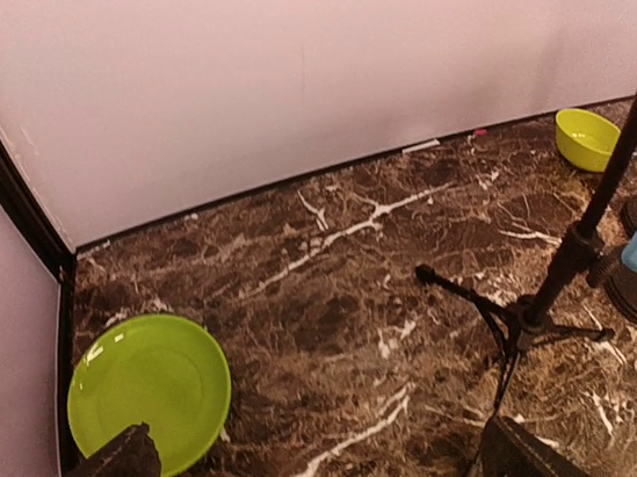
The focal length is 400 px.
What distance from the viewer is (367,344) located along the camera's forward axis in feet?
1.07

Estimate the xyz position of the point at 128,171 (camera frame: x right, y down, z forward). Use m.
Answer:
(-0.218, -0.077, 0.418)

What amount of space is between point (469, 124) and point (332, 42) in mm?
267

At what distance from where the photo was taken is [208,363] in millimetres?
307

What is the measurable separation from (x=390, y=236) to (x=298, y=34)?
0.772 ft

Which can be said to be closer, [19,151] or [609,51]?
[19,151]

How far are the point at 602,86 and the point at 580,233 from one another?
2.170ft

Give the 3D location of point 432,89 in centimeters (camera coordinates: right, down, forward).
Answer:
(15.2, -19.8, 49.4)

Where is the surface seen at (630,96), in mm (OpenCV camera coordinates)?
(685, -309, 648)

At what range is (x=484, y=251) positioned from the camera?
384 millimetres

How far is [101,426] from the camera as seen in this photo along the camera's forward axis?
26.7 centimetres

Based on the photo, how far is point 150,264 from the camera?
0.40 m

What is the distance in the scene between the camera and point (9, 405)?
0.25 meters

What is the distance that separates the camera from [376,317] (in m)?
0.34

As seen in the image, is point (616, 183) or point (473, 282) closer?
point (616, 183)

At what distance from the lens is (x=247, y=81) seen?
40.2cm

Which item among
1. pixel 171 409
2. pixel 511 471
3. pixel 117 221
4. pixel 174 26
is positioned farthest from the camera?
pixel 117 221

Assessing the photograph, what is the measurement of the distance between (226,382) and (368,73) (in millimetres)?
369

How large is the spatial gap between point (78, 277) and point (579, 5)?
80.5cm

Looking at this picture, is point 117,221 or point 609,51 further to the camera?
point 609,51

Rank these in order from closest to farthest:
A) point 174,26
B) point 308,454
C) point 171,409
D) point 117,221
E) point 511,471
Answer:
point 511,471, point 308,454, point 171,409, point 174,26, point 117,221

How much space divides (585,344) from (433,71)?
370mm

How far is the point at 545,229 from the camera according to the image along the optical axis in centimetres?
39.9
